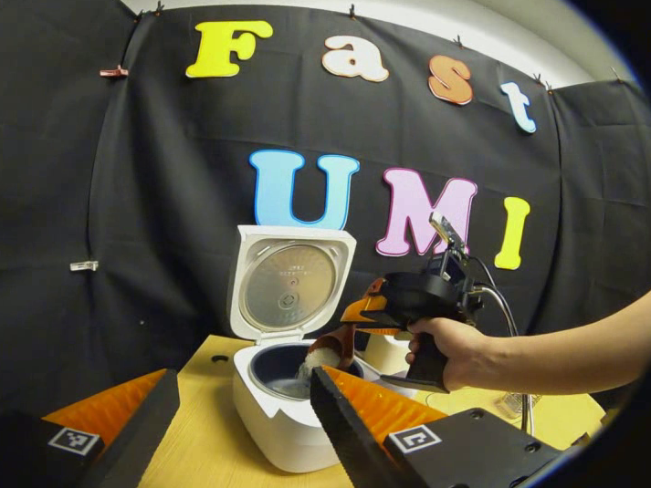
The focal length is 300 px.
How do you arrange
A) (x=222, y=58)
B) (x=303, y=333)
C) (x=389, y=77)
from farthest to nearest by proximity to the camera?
(x=389, y=77)
(x=222, y=58)
(x=303, y=333)

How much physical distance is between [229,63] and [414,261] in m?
0.946

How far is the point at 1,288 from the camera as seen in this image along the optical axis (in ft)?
1.124

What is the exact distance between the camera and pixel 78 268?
24.32 inches

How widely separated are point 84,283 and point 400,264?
39.46 inches

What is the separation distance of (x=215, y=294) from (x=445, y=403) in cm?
73.9

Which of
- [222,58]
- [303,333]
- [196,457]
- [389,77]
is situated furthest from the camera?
[389,77]

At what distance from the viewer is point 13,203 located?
37.1 centimetres

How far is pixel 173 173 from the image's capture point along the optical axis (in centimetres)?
76.1

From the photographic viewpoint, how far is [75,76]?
0.467 meters

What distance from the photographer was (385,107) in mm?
865

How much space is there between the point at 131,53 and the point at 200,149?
540 mm

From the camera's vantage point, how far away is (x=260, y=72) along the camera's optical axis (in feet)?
2.570

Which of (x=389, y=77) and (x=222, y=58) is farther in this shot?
(x=389, y=77)

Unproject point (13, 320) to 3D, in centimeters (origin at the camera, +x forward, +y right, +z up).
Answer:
(37.2, -72.1, -23.0)

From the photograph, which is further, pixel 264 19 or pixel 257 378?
pixel 264 19

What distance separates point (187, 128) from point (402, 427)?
0.948m

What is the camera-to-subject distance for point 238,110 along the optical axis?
2.582 feet

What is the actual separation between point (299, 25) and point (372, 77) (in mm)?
342

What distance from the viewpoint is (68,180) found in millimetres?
554

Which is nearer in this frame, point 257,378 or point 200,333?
point 257,378

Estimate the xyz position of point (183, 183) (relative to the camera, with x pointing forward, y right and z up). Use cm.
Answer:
(77.2, -41.4, 20.7)

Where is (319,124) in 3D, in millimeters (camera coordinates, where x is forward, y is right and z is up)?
(836, 1, 413)
